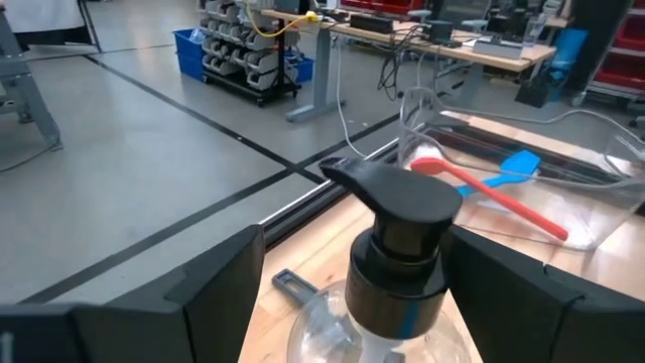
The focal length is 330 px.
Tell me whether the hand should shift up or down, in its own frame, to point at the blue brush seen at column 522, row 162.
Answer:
down
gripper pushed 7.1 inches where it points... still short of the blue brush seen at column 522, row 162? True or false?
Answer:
true
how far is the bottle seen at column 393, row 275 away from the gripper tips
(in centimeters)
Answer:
1.9 centimeters
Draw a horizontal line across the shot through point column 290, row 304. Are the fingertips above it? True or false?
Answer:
true
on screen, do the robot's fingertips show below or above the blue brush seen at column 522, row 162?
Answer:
below
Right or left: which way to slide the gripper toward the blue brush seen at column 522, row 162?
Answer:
right
